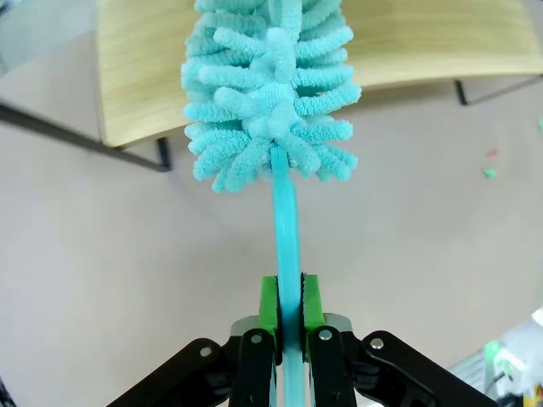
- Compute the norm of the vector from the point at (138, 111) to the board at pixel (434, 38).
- Roughly 21.5 centimeters.
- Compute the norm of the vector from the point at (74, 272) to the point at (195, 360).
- Roughly 32.5 centimeters.
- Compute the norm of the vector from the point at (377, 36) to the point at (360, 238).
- Roughly 23.5 centimeters.
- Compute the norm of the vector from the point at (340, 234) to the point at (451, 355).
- Roughly 27.4 centimeters.
